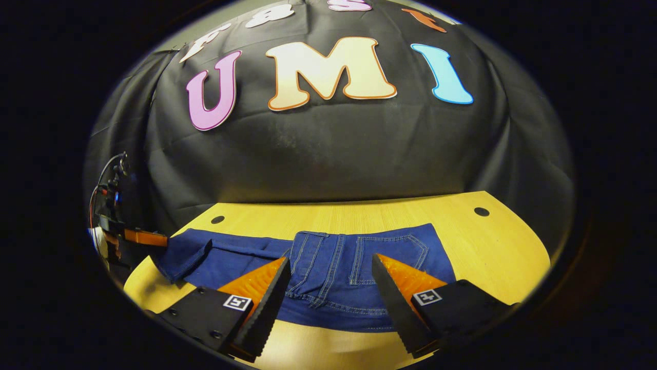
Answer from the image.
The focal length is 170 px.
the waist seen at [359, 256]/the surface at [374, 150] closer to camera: waist seen at [359, 256]
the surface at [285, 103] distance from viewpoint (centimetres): 38.7
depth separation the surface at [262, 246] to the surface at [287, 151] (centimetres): 11.2
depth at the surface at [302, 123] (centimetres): 41.3
